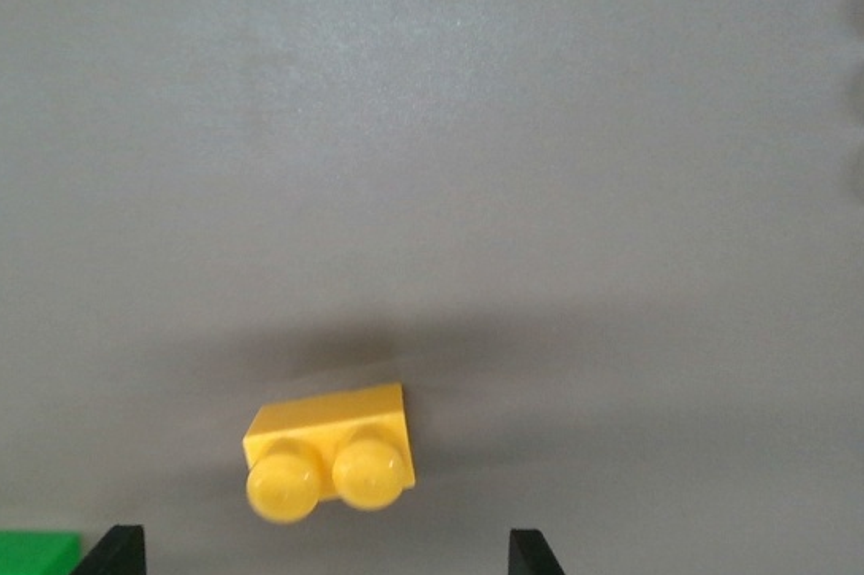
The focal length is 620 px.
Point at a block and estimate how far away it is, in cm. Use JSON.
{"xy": [334, 445], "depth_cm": 22.7}
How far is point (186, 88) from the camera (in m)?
0.24
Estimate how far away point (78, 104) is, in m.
0.24
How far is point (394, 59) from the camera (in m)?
0.24
